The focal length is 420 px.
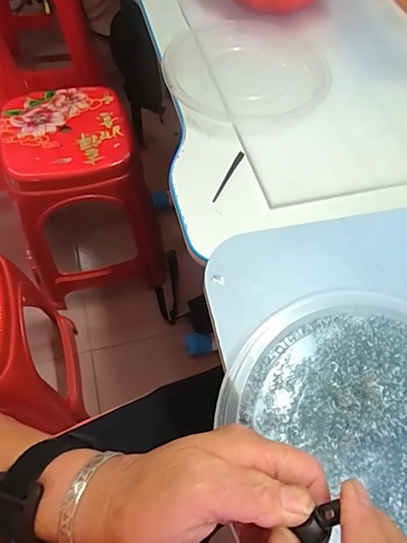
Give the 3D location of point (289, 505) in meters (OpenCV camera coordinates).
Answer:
(0.040, 0.108, 0.193)

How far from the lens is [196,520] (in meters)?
0.181

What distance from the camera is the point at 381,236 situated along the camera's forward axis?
1.282ft

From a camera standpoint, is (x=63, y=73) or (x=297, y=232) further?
(x=63, y=73)

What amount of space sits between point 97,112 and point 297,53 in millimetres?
456

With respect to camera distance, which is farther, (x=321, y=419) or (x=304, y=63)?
(x=304, y=63)

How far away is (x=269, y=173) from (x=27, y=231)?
605 mm

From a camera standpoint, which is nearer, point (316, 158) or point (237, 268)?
point (237, 268)

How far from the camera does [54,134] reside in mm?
843

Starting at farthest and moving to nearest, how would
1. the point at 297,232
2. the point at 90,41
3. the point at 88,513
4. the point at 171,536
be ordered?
the point at 90,41 > the point at 297,232 > the point at 88,513 > the point at 171,536

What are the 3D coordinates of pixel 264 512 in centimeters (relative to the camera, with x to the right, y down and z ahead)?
(2.7, 10.8, 18.7)

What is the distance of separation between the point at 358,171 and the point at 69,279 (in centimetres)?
73.3

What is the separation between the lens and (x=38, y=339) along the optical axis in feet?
3.567

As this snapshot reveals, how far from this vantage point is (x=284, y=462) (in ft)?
0.675

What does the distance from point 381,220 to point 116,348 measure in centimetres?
83.0

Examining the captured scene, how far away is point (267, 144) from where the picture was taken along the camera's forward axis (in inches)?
21.21

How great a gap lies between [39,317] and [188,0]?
803 millimetres

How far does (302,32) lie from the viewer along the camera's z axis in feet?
2.094

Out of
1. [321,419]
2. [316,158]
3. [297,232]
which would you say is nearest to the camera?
[321,419]

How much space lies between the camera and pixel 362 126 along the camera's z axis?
560mm

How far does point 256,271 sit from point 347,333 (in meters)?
0.091

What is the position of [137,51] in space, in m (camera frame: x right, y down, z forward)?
(-0.188, -0.626, 1.189)

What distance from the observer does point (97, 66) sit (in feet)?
4.916
